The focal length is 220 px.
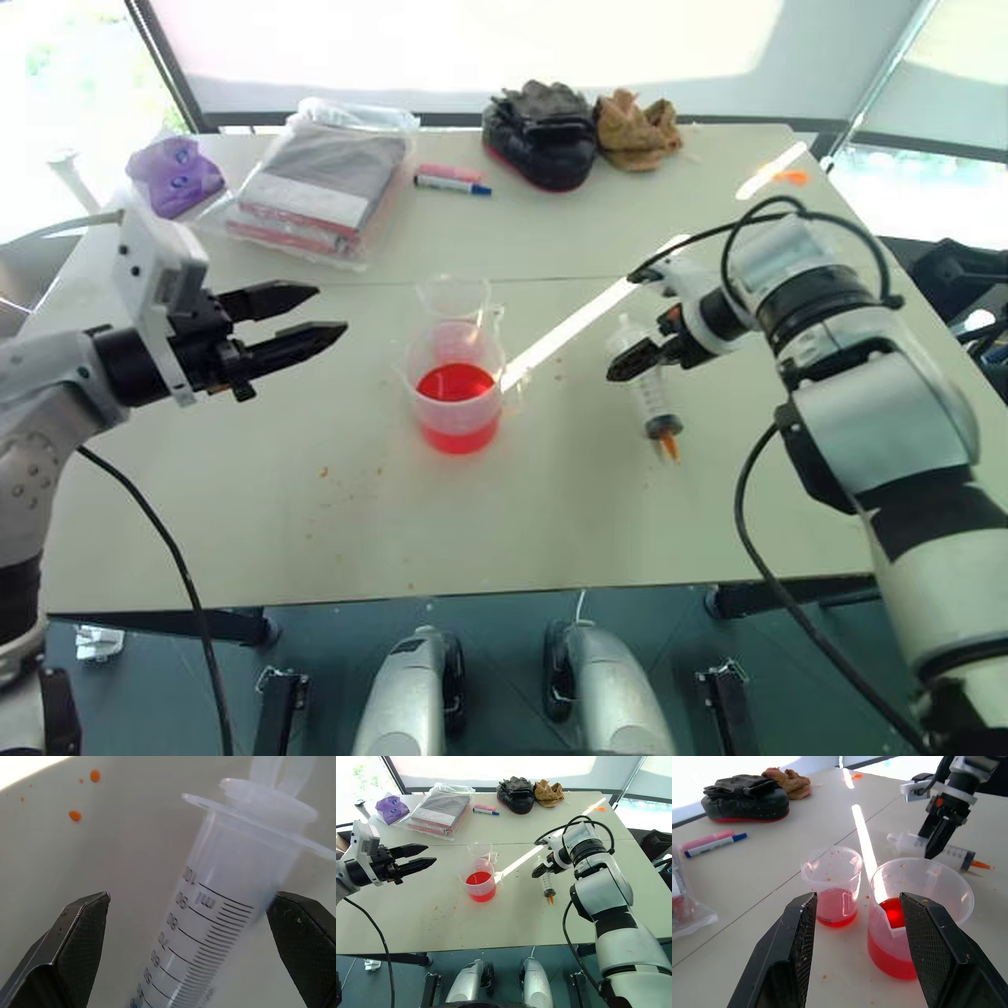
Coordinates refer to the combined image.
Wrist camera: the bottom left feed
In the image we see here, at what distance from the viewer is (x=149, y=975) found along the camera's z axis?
0.330 feet

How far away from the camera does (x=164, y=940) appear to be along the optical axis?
3.70 inches

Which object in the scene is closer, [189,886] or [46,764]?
[189,886]

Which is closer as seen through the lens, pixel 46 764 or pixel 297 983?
pixel 297 983

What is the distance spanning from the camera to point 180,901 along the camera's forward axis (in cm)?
8.8

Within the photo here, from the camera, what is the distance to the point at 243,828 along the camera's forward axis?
77 mm

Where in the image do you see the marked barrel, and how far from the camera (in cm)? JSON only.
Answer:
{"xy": [213, 937], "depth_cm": 8.6}

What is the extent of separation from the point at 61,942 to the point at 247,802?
0.076 metres

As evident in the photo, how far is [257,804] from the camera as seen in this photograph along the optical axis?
0.256 feet

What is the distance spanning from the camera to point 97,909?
0.282 ft

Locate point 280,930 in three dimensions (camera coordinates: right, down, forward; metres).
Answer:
(0.043, 0.019, 0.086)

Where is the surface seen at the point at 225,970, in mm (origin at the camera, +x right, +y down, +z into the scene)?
(25, 38, 96)

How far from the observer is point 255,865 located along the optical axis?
0.259 feet

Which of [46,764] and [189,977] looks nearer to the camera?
[189,977]

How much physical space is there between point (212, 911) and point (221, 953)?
0.020m

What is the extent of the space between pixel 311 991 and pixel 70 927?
7.7 cm

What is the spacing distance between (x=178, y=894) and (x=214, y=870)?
0.057 feet

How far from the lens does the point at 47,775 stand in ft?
0.422
